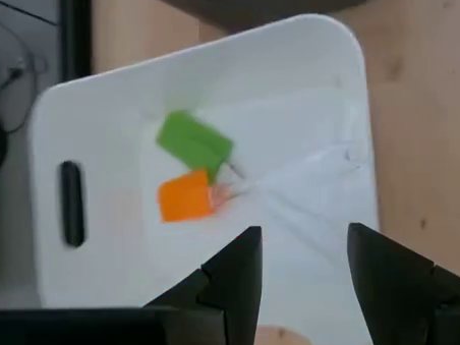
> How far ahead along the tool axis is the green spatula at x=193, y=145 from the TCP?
0.149 m
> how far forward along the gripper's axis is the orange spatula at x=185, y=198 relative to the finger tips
0.134 m
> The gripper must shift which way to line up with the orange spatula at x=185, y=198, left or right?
left
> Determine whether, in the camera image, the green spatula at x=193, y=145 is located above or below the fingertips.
above
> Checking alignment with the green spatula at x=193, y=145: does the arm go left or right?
left
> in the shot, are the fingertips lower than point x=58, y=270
no
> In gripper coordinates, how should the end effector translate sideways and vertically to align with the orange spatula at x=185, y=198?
left 0.076 m; down 0.045 m
